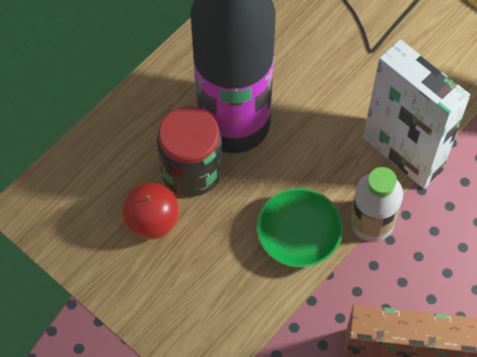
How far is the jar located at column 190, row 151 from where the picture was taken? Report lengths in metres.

1.30 m

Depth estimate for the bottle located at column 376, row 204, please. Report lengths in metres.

1.28 m

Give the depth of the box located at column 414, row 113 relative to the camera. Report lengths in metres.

1.28 m

